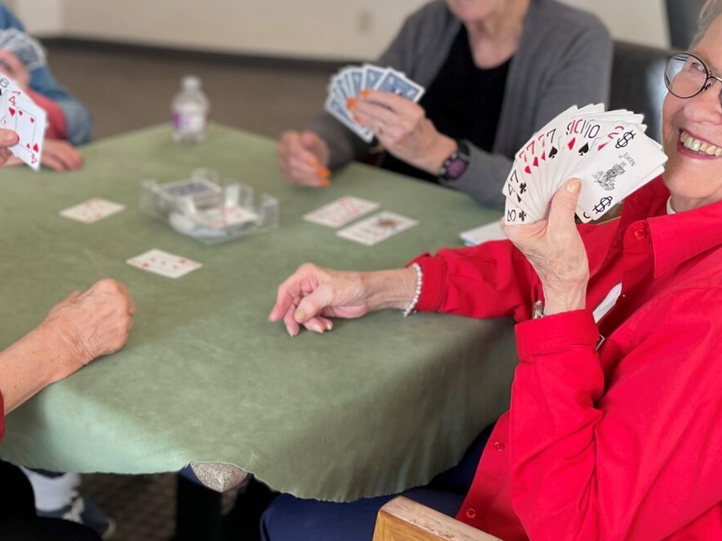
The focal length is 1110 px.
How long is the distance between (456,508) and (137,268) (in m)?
0.61

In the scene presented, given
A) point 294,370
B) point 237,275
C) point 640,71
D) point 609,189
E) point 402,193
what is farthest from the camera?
point 640,71

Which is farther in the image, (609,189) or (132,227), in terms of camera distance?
(132,227)

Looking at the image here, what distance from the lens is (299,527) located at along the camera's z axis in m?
1.54

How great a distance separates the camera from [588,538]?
4.00 ft

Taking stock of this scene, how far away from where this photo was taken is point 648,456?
119cm

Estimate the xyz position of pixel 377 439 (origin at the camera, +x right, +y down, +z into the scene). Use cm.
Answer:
(2, 22, 150)

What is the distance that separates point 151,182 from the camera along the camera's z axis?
82.7 inches

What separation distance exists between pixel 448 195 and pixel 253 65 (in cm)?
479

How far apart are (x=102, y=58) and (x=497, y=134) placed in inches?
193

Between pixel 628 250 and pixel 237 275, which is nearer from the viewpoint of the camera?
pixel 628 250

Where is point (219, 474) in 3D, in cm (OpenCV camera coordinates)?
(-17, 24, 134)

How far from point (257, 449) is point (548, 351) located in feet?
1.20

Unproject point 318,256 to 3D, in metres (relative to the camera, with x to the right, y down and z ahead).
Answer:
(-0.07, -0.03, 1.89)

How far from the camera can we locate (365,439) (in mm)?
1482

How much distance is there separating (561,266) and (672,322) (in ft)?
0.40

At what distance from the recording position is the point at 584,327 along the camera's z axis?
1244mm

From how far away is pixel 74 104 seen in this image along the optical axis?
2.68 m

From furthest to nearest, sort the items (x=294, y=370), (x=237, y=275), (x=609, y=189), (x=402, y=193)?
(x=402, y=193) > (x=237, y=275) > (x=294, y=370) > (x=609, y=189)

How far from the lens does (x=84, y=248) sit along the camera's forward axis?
185 centimetres

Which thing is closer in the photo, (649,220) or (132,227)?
(649,220)

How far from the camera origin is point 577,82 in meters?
2.38

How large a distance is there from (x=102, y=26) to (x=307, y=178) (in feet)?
17.0
